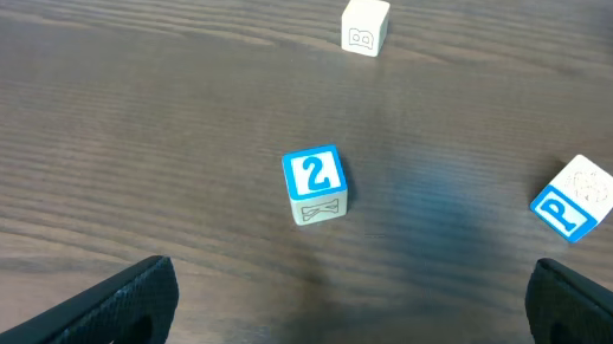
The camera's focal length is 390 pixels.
- How much length does the cube at (584, 193) have? Measure in cm.
= 4.1
